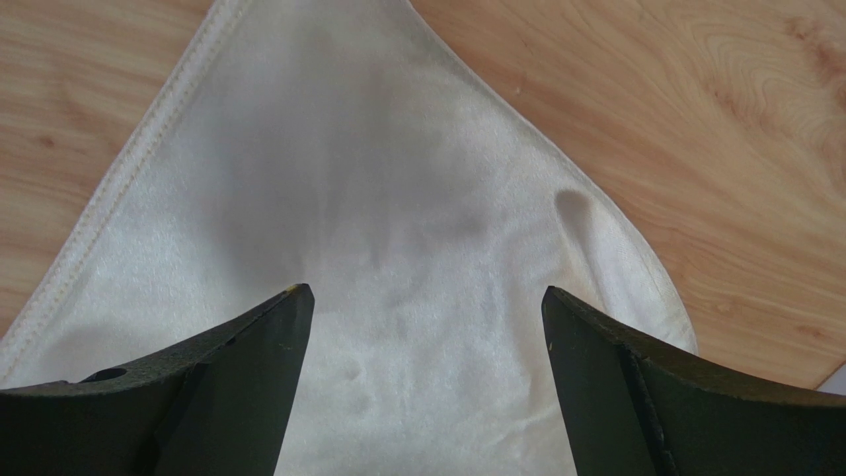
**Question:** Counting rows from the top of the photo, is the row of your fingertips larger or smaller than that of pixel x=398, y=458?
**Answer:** smaller

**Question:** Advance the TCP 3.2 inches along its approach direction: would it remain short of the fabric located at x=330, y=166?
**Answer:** nope

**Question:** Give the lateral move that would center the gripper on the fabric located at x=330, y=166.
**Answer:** left 1.4 inches

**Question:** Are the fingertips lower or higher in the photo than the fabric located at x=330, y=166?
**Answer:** lower

